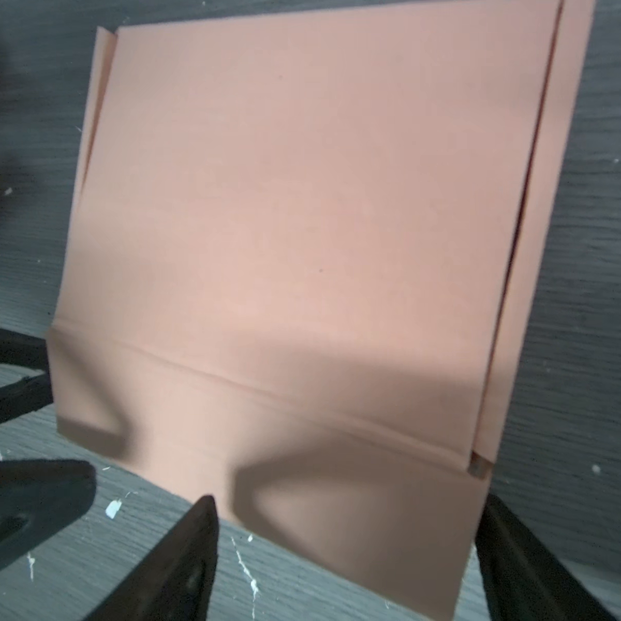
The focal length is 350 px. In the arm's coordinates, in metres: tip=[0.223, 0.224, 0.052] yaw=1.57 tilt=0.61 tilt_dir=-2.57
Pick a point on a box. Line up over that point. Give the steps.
Box: at (320, 160)
Where the gripper would land: (344, 512)
Error right in the image ≈ -0.005 m
Error up in the image ≈ 0.088 m
Image right, in the arm's axes = (cos(yaw), sin(yaw)) = (cos(1.57), sin(1.57)) = (0.001, 1.000)
Image up, in the arm's axes = (-sin(yaw), cos(yaw)) = (-1.000, 0.001)
Move = error right × image right + error up × image up = -0.005 × (0.001, 1.000) + 0.088 × (-1.000, 0.001) = (-0.088, -0.005) m
Goal = tip + move = (0.223, 0.224) + (-0.088, -0.005) = (0.135, 0.219) m
Length of the move = √((-0.088)² + (-0.005)²) = 0.088 m
Lined up before moving (within 0.02 m)? 0.088 ≥ 0.02, so no
